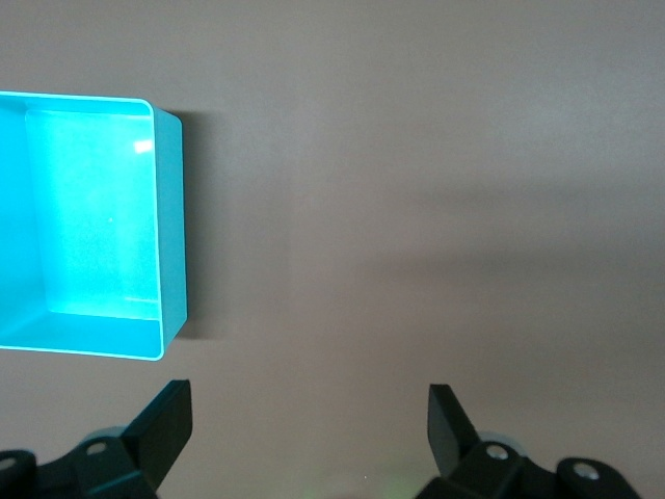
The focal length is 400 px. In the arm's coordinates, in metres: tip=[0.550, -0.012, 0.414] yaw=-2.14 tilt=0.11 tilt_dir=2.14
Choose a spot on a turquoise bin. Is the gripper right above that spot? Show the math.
Turquoise bin: pixel (171, 230)
Going straight down, the gripper lands at: (342, 242)
Offset right in the image ~ -0.221 m
Offset up in the image ~ 0.027 m
Image right, in the arm's axes = (cos(yaw), sin(yaw)) = (cos(-2.14), sin(-2.14)) = (-0.539, -0.842)
Image up, in the arm's axes = (-sin(yaw), cos(yaw)) = (0.842, -0.539)
Move = offset right * image right + offset up * image up = -0.221 * (-0.539, -0.842) + 0.027 * (0.842, -0.539) = (0.142, 0.172) m
New position = tip + move = (0.550, -0.012) + (0.142, 0.172) = (0.692, 0.160) m
Length of the move = sqrt(0.142**2 + 0.172**2) = 0.223 m
Lined up (within 0.02 m)? 0.223 >= 0.02, so no
